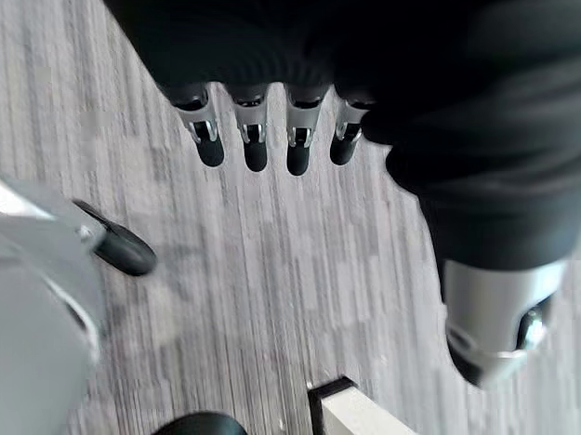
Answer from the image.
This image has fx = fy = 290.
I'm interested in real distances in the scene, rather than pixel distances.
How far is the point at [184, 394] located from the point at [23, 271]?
Around 494 millimetres.

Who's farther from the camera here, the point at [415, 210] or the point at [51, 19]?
The point at [415, 210].

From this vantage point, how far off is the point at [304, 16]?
Around 52 millimetres.

